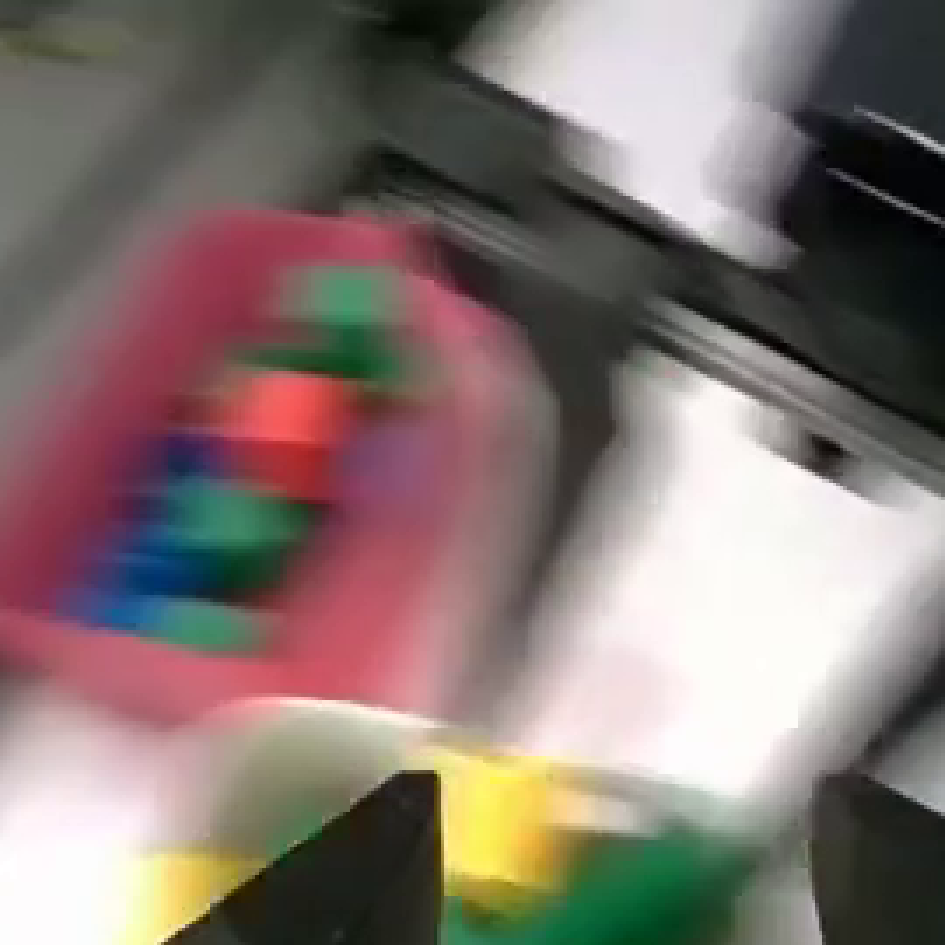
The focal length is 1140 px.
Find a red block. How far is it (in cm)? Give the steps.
Position in the image: (285, 425)
Opposite edges: (266, 493), (297, 371)
Size in pixels = √((297 − 266)² + (493 − 371)²) = 126 px
Real size ≈ 4.2 cm
Distance from the camera = focal length × real size / size in pixels = 1140 × 4.2 / 126 = 38.0 cm
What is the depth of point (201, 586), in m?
0.380
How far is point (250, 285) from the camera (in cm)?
43.5
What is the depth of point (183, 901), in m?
0.247
